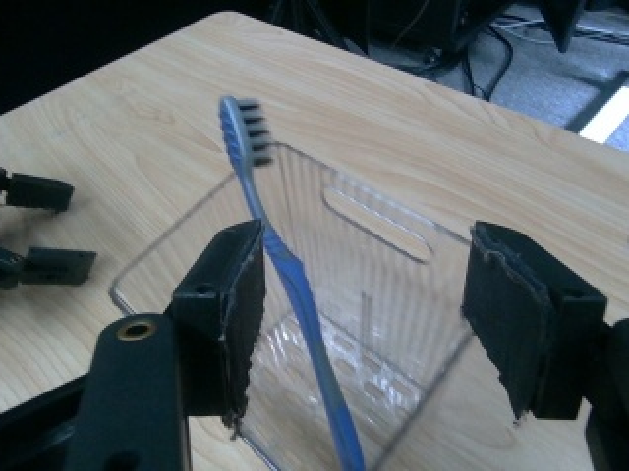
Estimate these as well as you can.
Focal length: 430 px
Prompt: From the camera, how far is the point at x=435, y=393? Reply in plain English.
Response: The image puts the point at x=435, y=393 at a depth of 0.220 m.

Prompt: Compute the depth of the point at x=492, y=46 in camera coordinates. Reply in plain English.
Response: Along the camera's viewing axis, the point at x=492, y=46 is 1.567 m out.

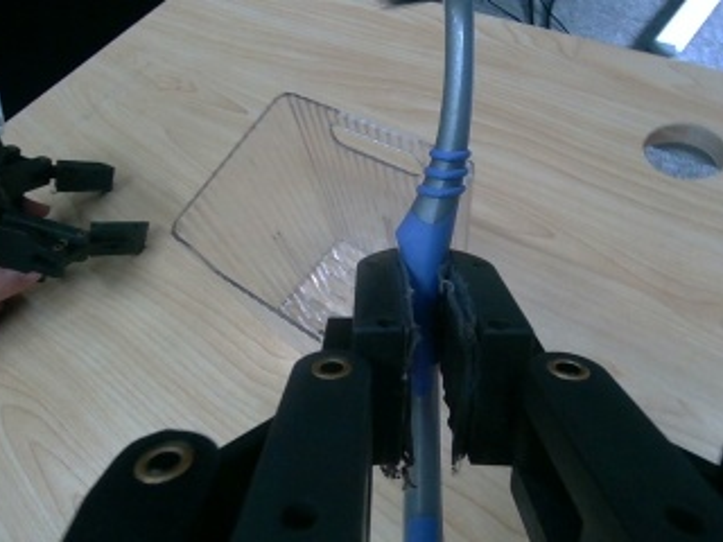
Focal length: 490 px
Prompt: From the camera, how far is the fork at x=434, y=226? Reply in plain English.
Response: The image puts the fork at x=434, y=226 at a depth of 0.096 m.

Prompt: Compute the depth of the point at x=35, y=116 in camera coordinates. Reply in plain English.
Response: Along the camera's viewing axis, the point at x=35, y=116 is 0.488 m out.

